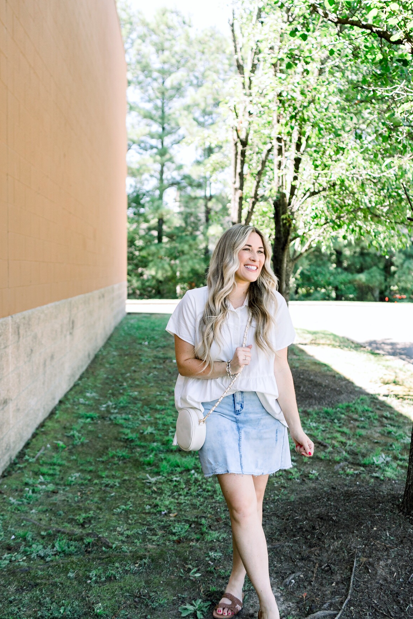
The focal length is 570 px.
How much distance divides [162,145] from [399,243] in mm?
23652

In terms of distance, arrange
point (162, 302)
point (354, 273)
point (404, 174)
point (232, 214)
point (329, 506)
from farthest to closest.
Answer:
1. point (354, 273)
2. point (162, 302)
3. point (232, 214)
4. point (404, 174)
5. point (329, 506)

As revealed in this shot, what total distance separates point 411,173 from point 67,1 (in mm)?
4814

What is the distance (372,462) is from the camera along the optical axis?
5.04m

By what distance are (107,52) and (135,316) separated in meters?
8.41

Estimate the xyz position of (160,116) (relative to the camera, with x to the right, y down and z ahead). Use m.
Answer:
(-2.52, -10.51, 31.16)

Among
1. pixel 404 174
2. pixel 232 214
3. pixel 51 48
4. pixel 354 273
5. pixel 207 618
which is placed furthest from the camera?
pixel 354 273

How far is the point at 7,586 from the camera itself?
3013mm

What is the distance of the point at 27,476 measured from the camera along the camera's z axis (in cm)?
462

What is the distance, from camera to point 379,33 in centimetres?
433

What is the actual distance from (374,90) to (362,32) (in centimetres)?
121

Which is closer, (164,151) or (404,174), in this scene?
(404,174)

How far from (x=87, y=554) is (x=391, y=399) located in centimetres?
518

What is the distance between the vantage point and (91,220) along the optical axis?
10087 mm

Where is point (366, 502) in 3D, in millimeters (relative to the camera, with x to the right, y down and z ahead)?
(1015, 1228, 3622)

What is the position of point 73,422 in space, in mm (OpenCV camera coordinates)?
(-1449, 1234, 6247)

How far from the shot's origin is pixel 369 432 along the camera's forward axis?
608cm

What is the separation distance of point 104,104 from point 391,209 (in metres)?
6.68

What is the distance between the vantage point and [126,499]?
14.3 feet

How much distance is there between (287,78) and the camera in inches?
259

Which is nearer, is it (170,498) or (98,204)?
(170,498)

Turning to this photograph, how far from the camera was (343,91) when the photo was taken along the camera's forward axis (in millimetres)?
7504

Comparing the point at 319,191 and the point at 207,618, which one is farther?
the point at 319,191
